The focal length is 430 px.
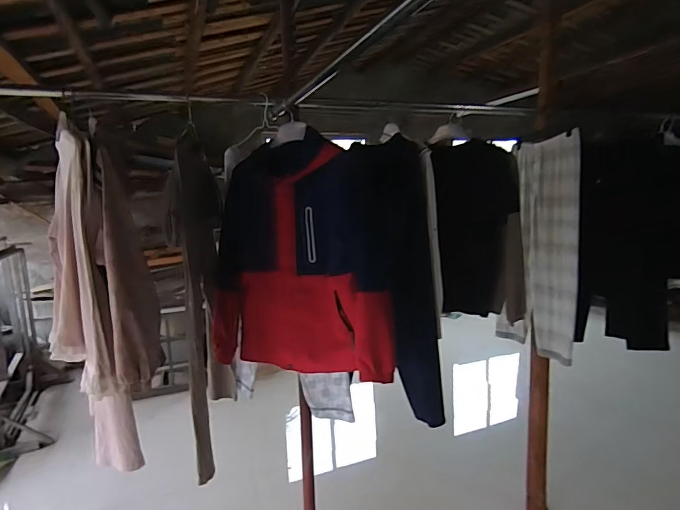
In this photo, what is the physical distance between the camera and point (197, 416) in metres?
1.218

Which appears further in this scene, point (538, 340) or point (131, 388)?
point (538, 340)

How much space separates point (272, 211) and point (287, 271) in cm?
19.4

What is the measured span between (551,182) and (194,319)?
5.052ft

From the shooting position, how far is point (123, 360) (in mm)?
1082

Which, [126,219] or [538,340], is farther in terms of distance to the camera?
[538,340]

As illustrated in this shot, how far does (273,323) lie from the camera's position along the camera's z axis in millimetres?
1397

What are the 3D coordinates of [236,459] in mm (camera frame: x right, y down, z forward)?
(-528, 1044, 2169)

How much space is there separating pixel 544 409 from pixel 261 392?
147.5 cm

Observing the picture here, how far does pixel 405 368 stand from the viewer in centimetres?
146.3

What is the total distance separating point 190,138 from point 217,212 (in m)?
0.267

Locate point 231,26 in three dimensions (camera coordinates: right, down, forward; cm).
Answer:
(-63.6, -134.6, 250.3)

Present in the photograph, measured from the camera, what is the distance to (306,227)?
4.276 feet

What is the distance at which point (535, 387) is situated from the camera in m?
2.143

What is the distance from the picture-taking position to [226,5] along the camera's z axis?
7.343 feet

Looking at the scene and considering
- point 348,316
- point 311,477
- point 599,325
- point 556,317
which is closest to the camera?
point 348,316

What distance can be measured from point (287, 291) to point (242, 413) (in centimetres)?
123.4

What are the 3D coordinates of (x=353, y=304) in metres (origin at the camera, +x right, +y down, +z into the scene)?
(0.039, 0.147, 1.264)

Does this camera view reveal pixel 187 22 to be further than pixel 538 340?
Yes

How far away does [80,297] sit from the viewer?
3.682ft

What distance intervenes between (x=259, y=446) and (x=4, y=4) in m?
2.322

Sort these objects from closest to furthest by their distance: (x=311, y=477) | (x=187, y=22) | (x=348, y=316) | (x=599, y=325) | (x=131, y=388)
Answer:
(x=131, y=388)
(x=348, y=316)
(x=311, y=477)
(x=599, y=325)
(x=187, y=22)

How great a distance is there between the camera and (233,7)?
7.487 ft
